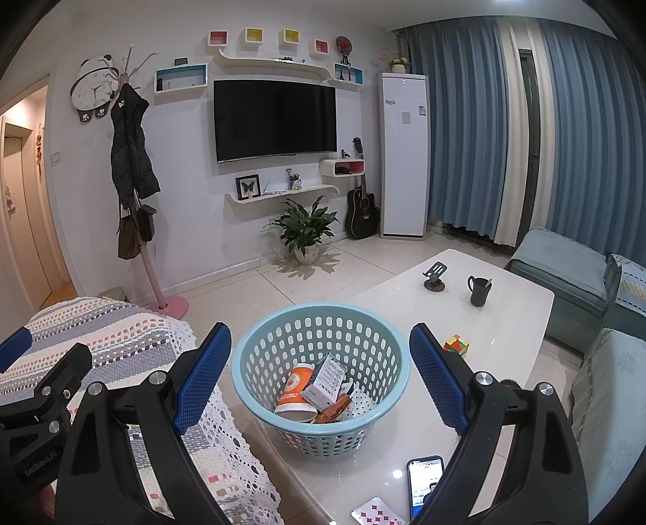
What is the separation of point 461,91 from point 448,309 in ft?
7.64

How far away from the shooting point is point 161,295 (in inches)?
56.35

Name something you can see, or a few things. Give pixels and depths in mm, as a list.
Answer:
- blue basket (258, 363): 402 mm
- orange cup (296, 387): 417 mm
- small box (325, 380): 399 mm

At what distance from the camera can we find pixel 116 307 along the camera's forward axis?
0.31m

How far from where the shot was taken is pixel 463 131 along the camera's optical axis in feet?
6.34

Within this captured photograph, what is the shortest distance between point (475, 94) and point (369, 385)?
265.3 centimetres

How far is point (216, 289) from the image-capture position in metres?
1.73

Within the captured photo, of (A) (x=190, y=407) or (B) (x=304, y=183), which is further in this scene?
(B) (x=304, y=183)

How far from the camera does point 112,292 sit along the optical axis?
1232 mm

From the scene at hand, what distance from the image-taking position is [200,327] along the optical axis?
134.5 cm

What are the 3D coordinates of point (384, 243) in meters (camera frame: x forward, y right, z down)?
(2.383, 0.612, -0.181)

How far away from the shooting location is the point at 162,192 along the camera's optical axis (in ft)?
4.61

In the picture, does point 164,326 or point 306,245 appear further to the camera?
point 306,245

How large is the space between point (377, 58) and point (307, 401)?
10.024 ft

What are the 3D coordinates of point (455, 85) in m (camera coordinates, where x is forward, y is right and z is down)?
(1.804, 1.376, -1.831)

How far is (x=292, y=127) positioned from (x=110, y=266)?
1741 millimetres

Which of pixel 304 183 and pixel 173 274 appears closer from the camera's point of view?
pixel 173 274

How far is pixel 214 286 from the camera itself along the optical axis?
1757mm
